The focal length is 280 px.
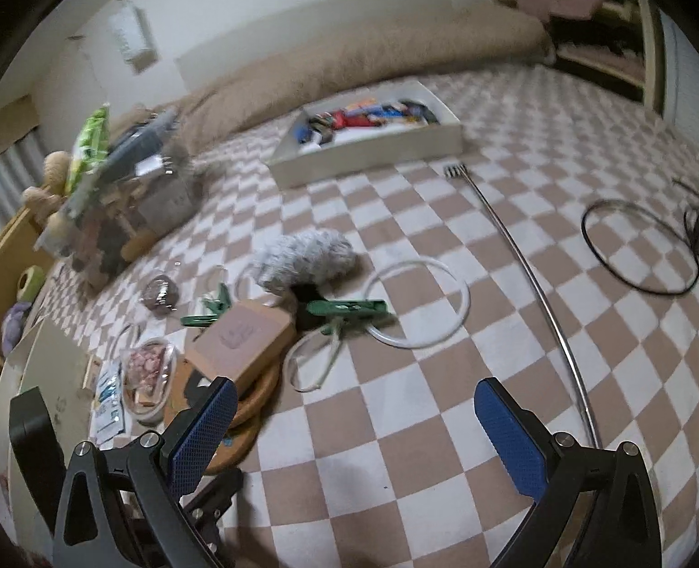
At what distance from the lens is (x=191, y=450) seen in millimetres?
66

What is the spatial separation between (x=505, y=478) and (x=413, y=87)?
0.661m

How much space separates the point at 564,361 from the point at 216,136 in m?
0.987

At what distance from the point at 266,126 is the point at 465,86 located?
22.04 inches

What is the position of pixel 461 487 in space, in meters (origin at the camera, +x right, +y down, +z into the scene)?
(0.059, 0.106, 0.110)

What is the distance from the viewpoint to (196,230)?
395mm

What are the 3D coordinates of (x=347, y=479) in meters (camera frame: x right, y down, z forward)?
(-0.002, 0.110, 0.131)

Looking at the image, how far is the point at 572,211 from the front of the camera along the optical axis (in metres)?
0.211

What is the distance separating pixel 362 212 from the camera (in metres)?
0.294

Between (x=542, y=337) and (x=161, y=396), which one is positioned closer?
(x=542, y=337)

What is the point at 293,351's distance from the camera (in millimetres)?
198

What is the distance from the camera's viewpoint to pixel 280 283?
0.210 meters

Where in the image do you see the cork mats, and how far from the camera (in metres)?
(246, 395), 0.167 metres

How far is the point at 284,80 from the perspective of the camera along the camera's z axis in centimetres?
66.8

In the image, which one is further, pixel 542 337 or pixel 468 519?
pixel 542 337

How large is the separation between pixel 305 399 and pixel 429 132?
0.324 m

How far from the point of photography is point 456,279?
0.661 feet

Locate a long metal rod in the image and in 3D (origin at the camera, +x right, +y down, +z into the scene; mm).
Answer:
[536, 291], at (132, 3, 166)

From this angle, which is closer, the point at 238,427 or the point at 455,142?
the point at 238,427
